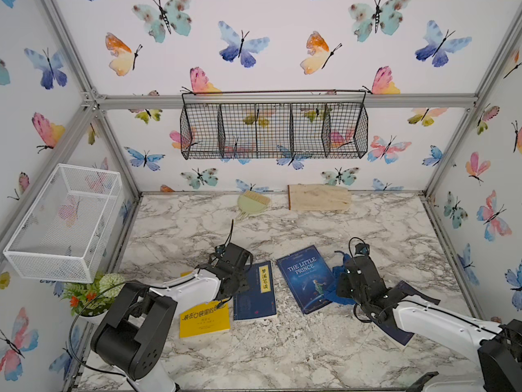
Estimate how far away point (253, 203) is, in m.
1.198
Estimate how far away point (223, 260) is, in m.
0.757
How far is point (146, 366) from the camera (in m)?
0.476
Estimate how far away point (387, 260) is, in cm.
104.3
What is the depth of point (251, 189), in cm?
127.0
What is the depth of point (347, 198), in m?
1.207
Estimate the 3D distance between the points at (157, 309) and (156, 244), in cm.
65.2
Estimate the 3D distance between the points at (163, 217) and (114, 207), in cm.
40.3
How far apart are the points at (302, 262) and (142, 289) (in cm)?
60.9
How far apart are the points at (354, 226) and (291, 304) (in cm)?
39.5
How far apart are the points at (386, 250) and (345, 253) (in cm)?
21.9
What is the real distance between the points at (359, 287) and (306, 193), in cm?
58.4
